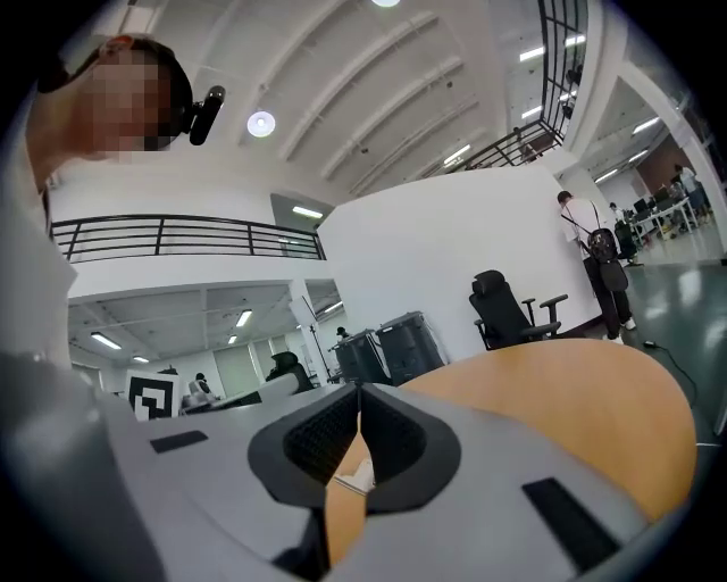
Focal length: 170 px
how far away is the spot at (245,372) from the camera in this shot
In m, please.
About 4.678 meters from the camera.
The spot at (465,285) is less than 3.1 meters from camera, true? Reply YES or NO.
YES.
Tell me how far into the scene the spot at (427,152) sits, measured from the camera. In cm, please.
Approximately 498.2 centimeters.
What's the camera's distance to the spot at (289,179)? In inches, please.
Roughly 148.7 inches.
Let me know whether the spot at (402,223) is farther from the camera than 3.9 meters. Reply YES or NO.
NO.
